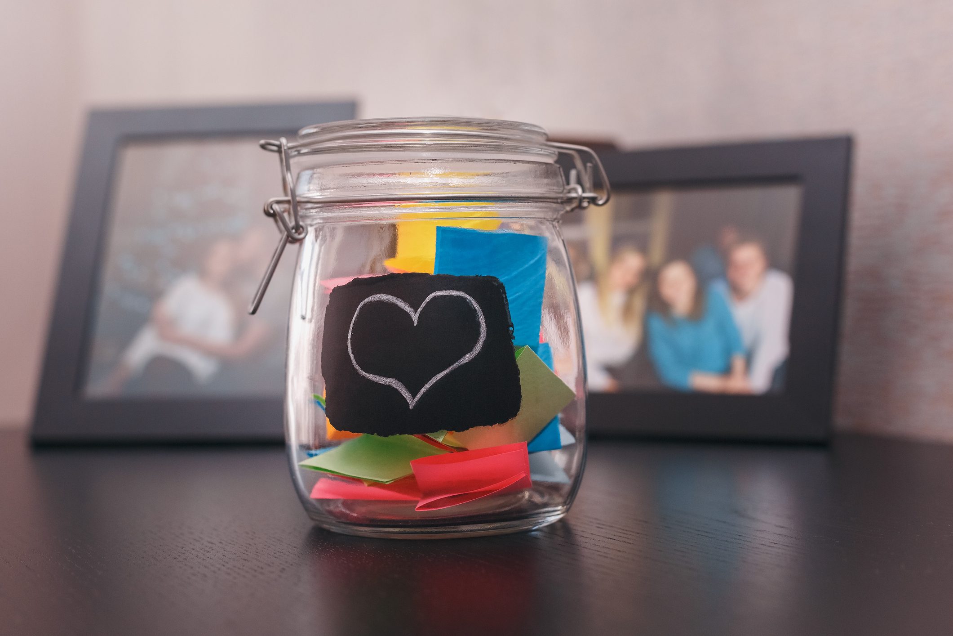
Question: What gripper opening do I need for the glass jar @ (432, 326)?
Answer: Somewhere near 10.9cm.

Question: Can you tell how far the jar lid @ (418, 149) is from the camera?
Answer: It's about 44.4cm away.

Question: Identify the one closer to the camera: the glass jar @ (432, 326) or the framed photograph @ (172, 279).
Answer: The glass jar is nearer.

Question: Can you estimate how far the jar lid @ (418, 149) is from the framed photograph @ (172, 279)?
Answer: 31.8cm or so.

